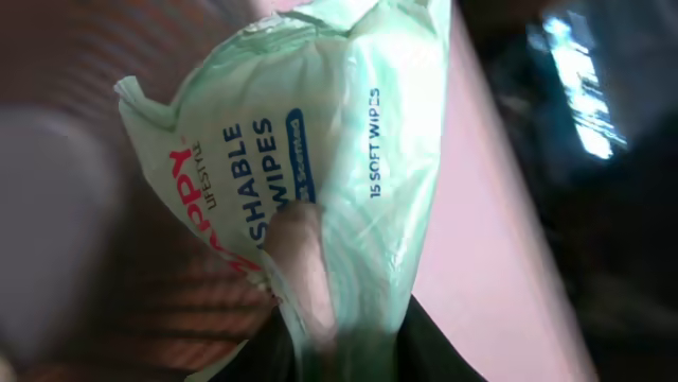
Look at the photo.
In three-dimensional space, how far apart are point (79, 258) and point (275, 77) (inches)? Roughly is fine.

About 15 inches.

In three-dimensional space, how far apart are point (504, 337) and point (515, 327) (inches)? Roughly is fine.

About 1 inch.

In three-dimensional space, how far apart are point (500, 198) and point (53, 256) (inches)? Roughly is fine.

About 21 inches.

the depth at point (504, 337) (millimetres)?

Depth: 579 millimetres.

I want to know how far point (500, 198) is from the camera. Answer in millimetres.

506 millimetres, roughly.

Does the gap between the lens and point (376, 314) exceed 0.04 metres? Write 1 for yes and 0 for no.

1

